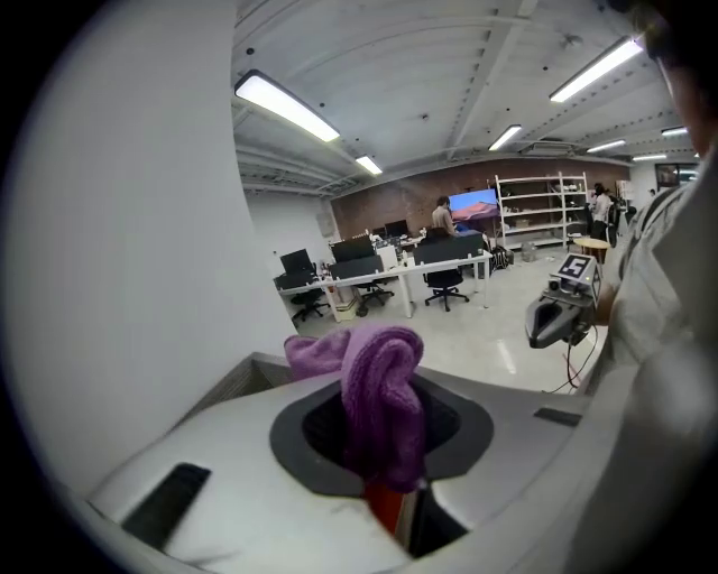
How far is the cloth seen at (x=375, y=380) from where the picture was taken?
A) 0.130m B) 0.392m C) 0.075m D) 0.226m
C)

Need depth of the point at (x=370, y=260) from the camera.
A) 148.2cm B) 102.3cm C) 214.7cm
C)

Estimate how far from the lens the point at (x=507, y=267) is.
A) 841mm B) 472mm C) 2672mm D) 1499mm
C)

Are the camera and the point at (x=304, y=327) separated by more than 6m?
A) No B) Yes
A)

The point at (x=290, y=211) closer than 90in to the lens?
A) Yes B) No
B)

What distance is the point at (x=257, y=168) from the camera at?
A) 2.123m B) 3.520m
A)

